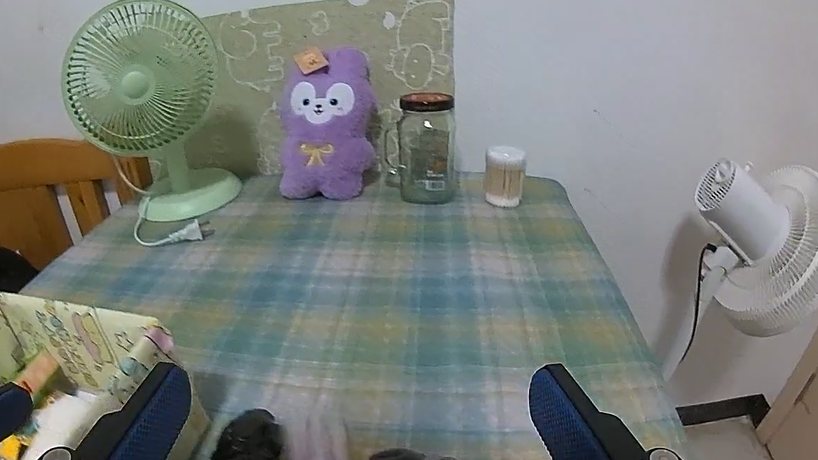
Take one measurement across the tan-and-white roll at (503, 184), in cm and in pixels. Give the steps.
Real size ~ 8.2 cm
Edge pixels: (502, 207), (506, 146)
Size in the image = sqrt((506 - 502)**2 + (207 - 146)**2) = 61 px
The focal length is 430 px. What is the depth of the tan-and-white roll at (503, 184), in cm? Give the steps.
Depth = focal length * real size / size in the image = 430 * 8.2 / 61 = 57.8 cm
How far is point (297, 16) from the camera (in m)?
0.597
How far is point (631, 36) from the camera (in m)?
0.518
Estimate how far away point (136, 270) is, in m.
0.484
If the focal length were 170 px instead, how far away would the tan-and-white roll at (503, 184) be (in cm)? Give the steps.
Depth = focal length * real size / size in the image = 170 * 8.2 / 61 = 22.9 cm
